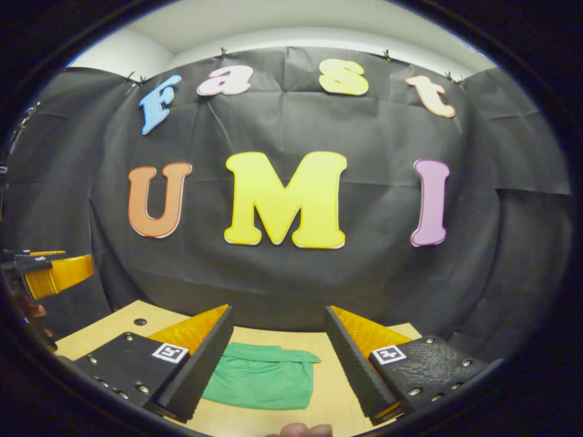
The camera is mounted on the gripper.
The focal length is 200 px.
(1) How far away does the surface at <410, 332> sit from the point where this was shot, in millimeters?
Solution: 483 mm
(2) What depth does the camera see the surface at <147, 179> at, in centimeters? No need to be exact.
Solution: 54 cm
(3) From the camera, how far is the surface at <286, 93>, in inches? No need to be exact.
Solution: 22 in
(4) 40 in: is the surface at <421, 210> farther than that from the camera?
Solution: no
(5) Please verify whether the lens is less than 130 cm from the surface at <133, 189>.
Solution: yes
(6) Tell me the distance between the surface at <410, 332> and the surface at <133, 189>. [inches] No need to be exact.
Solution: 47 in
